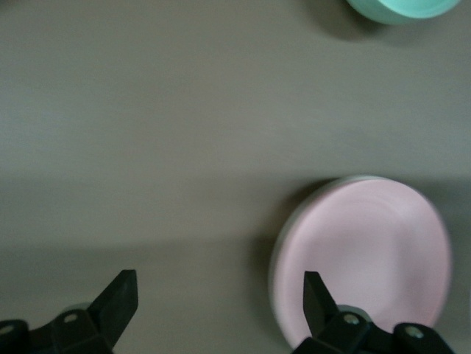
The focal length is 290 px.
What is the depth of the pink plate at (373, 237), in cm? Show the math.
Actual size: about 15.0 cm
Edges: (345, 178), (366, 310)
Size in pixels = sqrt((366 - 345)^2 + (310 - 178)^2) = 134 px
Distance = focal length * actual size / size in pixels = 290 * 15.0 / 134 = 32.5 cm
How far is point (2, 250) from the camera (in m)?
0.244
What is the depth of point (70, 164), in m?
0.251
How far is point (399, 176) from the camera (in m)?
0.325
